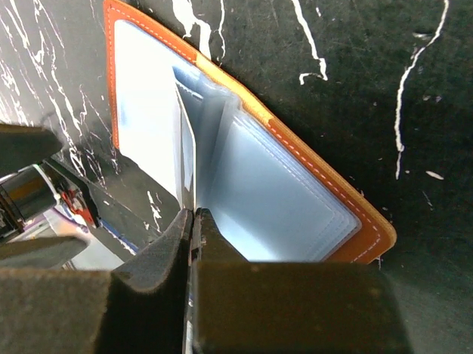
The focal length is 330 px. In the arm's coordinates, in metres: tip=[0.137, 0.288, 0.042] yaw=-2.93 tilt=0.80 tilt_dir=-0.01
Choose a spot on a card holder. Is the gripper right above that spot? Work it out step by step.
Card holder: at (193, 124)
Where the gripper would land: (216, 198)
Offset right in the image ≈ -0.015 m
Offset up in the image ≈ 0.035 m
Image right, in the arm's axes = (cos(yaw), sin(yaw)) = (cos(-2.93), sin(-2.93)) = (-0.978, -0.210)
Image up, in the arm's axes = (-sin(yaw), cos(yaw)) = (0.210, -0.978)
Move = offset right × image right + offset up × image up = -0.015 × (-0.978, -0.210) + 0.035 × (0.210, -0.978) = (0.022, -0.031) m
Goal = tip + move = (0.137, 0.288) + (0.022, -0.031) = (0.159, 0.257) m
Distance to move = √(0.022² + (-0.031)²) = 0.038 m
Lined up (within 0.02 m)? 0.038 ≥ 0.02, so no
